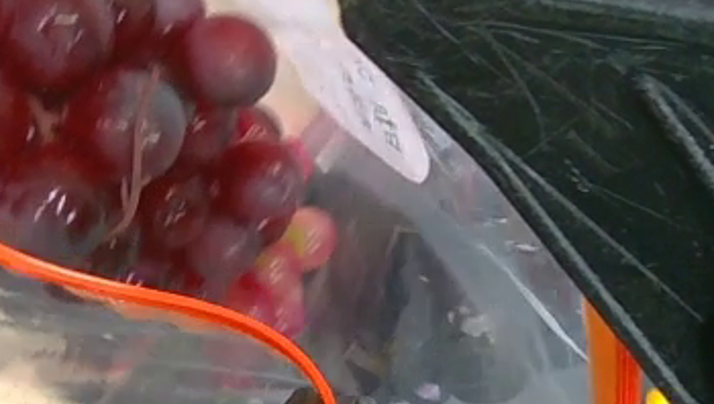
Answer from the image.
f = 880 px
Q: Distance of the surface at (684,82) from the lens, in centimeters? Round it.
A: 11 centimeters
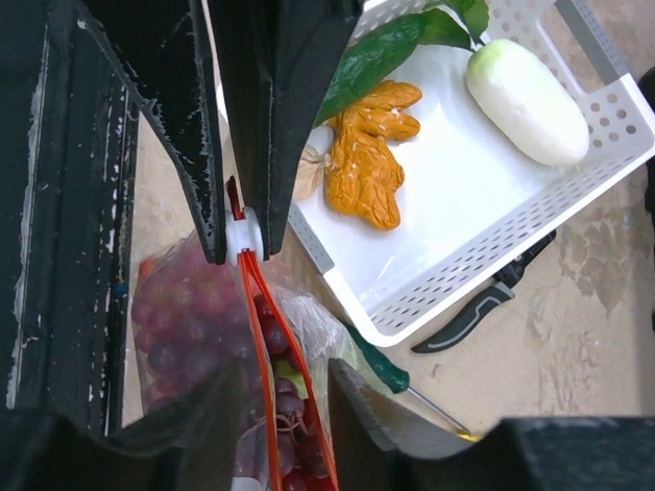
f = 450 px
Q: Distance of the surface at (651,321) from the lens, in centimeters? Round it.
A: 46 centimeters
